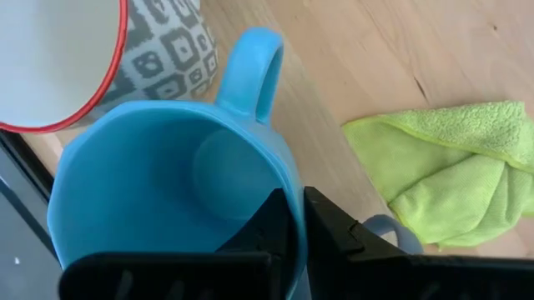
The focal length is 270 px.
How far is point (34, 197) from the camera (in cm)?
40.2
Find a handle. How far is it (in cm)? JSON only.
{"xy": [245, 96], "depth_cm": 9.3}
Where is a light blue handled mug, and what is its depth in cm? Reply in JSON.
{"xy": [173, 169], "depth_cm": 14.0}
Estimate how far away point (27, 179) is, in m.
0.398
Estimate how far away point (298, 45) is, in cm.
31.2
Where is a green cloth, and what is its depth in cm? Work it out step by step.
Position in the image: (445, 157)
Opposite edges: (436, 109), (450, 245)
Span in the image = sqrt((450 - 436)^2 + (245 - 109)^2) = 137 px
Real span ≈ 15.8 cm
Distance = focal length * real span / span in the image = 270 * 15.8 / 137 = 31.1 cm
